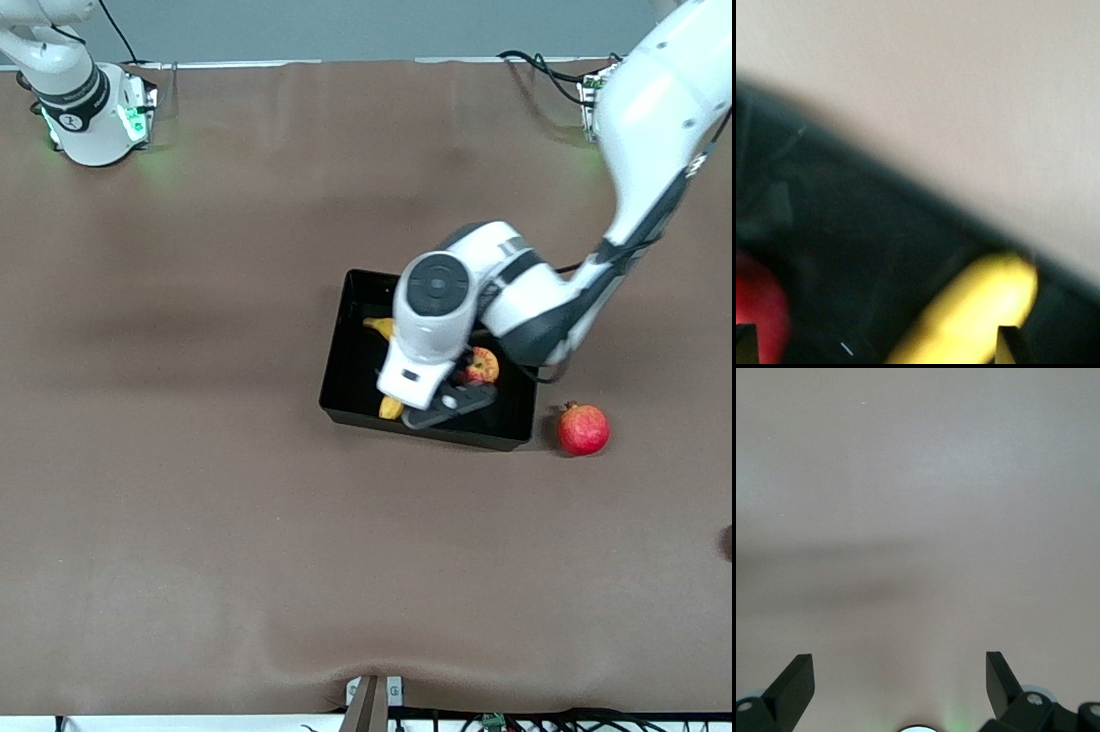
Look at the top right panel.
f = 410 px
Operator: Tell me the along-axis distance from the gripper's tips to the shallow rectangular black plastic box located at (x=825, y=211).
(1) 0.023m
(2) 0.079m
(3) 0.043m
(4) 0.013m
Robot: 2
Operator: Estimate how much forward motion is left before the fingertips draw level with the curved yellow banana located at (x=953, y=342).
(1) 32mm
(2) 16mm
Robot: 1
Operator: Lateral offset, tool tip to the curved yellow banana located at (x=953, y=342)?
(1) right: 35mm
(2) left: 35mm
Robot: 1
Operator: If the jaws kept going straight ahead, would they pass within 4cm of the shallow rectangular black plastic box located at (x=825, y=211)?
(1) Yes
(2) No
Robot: 2
